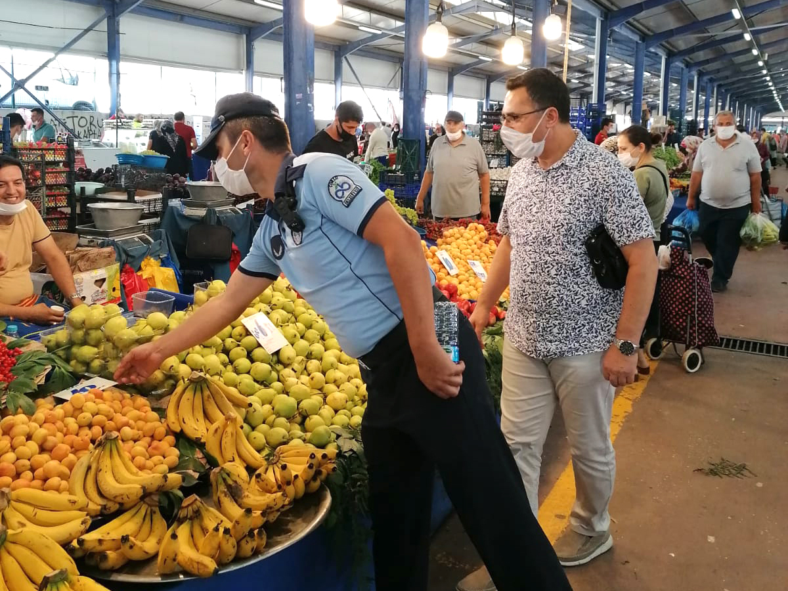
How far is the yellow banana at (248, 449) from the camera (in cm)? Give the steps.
Endpoints: (236, 428), (264, 465)
True size ≈ 15.0 cm
Size in pixels = √((264 − 236)² + (465 − 428)²) = 46 px
Focal length ≈ 670 px
Distance = focal length × true size / size in pixels = 670 × 15.0 / 46 = 218.5 cm
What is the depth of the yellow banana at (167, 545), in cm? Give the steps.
Endpoints: (173, 523), (174, 574)
True size ≈ 12.2 cm
Size in pixels = √((174 − 173)² + (574 − 523)²) = 51 px
Distance = focal length × true size / size in pixels = 670 × 12.2 / 51 = 160.3 cm
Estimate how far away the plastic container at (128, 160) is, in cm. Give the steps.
Endpoints: (116, 158), (145, 160)
True size ≈ 32.7 cm
Size in pixels = √((145 − 116)² + (160 − 158)²) = 29 px
Distance = focal length × true size / size in pixels = 670 × 32.7 / 29 = 755.5 cm
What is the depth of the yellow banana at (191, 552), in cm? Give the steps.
Endpoints: (183, 523), (210, 576)
True size ≈ 14.1 cm
Size in pixels = √((210 − 183)² + (576 − 523)²) = 59 px
Distance = focal length × true size / size in pixels = 670 × 14.1 / 59 = 160.1 cm
